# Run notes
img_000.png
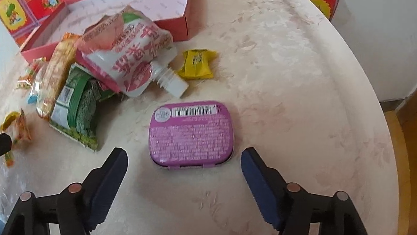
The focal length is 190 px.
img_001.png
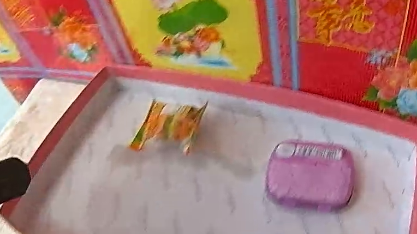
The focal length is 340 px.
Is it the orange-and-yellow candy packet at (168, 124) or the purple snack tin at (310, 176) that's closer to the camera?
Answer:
The purple snack tin
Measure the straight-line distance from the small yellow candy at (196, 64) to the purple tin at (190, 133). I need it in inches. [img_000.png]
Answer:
2.5 inches
